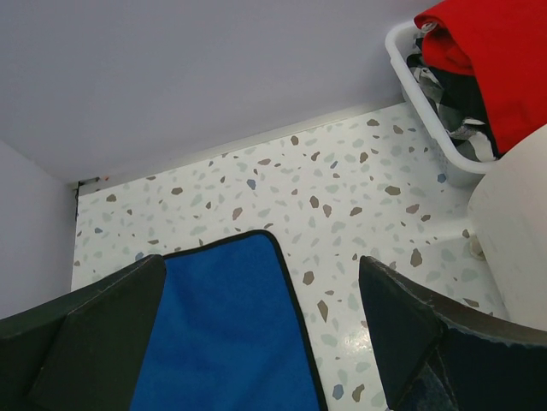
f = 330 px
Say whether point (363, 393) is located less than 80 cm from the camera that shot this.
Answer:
yes
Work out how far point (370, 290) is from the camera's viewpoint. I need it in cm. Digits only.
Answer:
13.0
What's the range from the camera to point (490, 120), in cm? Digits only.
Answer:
34.1
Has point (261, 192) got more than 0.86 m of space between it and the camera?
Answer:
no
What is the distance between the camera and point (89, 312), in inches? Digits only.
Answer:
3.5
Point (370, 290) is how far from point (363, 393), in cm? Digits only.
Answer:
29.9
